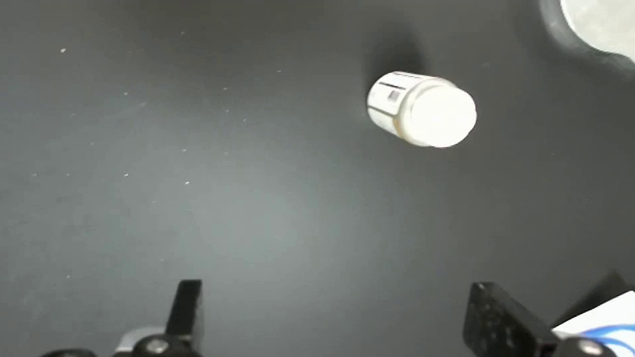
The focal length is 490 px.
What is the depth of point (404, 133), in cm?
37.3
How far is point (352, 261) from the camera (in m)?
0.514
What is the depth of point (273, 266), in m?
0.508
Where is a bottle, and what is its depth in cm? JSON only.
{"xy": [421, 110], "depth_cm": 35.3}
